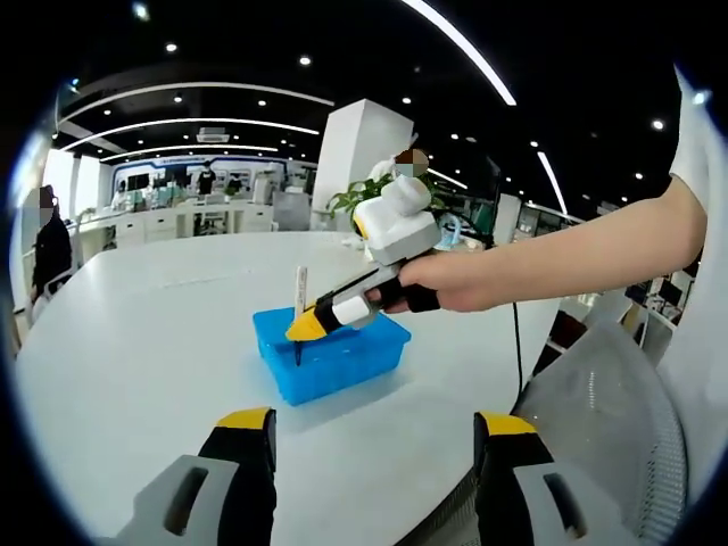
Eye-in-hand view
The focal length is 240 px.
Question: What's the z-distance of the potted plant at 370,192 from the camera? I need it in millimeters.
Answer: about 729 millimeters

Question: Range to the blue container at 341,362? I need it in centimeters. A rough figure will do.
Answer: about 23 centimeters

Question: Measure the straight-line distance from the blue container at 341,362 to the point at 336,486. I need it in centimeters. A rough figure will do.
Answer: about 12 centimeters

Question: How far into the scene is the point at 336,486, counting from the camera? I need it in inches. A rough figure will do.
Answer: about 6 inches

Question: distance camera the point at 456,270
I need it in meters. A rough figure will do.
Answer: about 0.20 meters

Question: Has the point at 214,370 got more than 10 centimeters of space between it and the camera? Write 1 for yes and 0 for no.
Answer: 1

